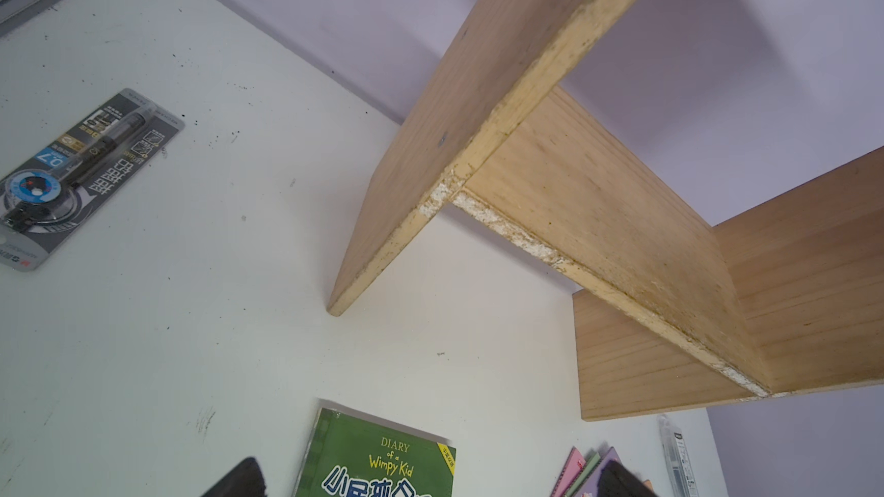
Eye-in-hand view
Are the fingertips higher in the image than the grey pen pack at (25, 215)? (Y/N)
N.

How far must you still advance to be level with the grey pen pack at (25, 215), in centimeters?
It's 18.5 centimeters.

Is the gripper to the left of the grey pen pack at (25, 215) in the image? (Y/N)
N.

